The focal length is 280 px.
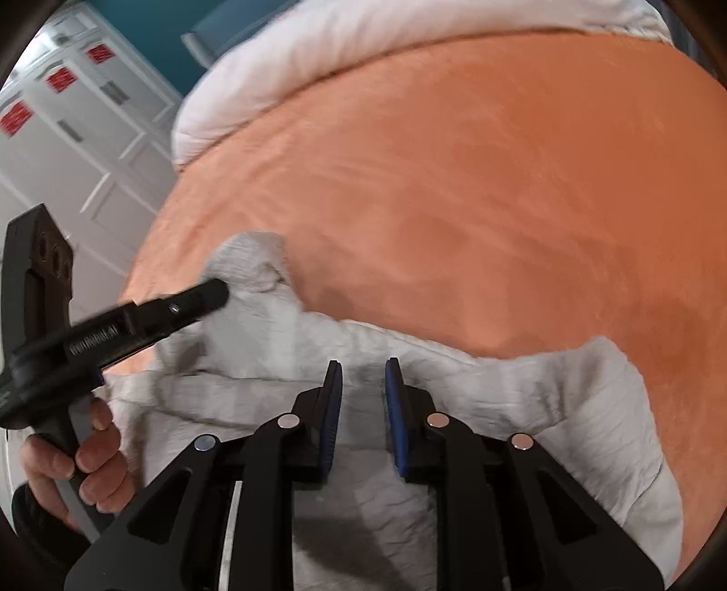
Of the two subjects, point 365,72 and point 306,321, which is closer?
point 306,321

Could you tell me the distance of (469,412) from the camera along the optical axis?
0.354ft

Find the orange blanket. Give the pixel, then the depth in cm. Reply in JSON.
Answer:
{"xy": [476, 182], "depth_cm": 18.7}

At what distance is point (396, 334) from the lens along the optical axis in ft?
0.472

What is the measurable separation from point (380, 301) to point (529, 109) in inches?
9.64

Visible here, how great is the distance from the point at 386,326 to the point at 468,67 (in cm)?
39.0

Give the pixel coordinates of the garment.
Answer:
(567,400)

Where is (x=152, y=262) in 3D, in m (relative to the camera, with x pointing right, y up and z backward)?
(-0.471, 0.077, -0.481)

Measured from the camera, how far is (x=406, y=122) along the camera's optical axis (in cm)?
26.4

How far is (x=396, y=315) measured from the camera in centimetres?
17.1

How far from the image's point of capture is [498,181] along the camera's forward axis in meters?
0.178

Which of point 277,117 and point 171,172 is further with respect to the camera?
point 171,172

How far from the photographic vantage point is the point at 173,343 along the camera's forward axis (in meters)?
0.176

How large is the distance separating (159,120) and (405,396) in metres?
1.959

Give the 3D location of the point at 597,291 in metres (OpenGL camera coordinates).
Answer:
(0.131, 0.003, -0.118)

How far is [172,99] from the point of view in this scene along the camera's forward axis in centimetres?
114.5

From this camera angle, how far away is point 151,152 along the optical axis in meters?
1.058

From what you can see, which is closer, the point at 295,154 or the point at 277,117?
the point at 295,154

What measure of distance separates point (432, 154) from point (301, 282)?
6.28 inches
